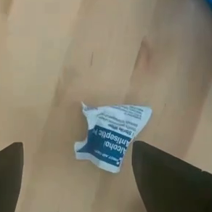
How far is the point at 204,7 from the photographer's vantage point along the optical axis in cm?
17.0

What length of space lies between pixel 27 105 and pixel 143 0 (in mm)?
106

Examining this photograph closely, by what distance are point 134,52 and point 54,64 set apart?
5.4 centimetres

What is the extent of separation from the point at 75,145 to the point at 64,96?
34mm

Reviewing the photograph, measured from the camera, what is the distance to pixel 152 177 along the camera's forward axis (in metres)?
0.093

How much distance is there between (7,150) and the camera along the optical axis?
8.6 cm

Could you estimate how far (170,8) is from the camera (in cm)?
16.8

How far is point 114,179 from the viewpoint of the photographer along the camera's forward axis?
6.33 inches

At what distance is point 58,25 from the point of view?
0.162 metres

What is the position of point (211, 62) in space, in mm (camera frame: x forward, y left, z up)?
(170, -67, 28)

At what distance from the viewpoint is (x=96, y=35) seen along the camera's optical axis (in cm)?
16.3

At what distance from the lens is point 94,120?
0.153 metres

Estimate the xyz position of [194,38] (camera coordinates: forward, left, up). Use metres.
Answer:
(0.169, -0.057, 0.044)

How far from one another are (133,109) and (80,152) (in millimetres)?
44

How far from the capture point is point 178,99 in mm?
166

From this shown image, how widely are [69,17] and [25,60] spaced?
0.139 ft

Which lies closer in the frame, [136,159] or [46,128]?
[136,159]

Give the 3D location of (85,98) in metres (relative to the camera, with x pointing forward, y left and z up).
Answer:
(0.160, 0.014, 0.005)

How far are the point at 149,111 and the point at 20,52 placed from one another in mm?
96

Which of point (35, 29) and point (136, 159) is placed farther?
point (35, 29)
